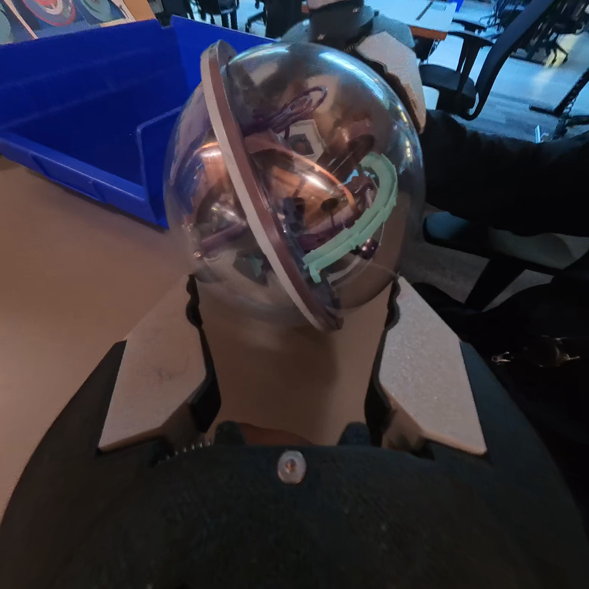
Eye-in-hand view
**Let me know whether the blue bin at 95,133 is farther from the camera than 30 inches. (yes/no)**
No.

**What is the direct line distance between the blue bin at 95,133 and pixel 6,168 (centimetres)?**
10.6 centimetres

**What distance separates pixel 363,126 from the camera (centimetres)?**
The camera is 10.5 centimetres from pixel 363,126.

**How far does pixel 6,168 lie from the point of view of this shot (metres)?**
It's about 0.292 metres away.

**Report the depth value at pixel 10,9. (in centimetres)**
Depth: 25.9 centimetres.

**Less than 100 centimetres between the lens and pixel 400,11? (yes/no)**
No.

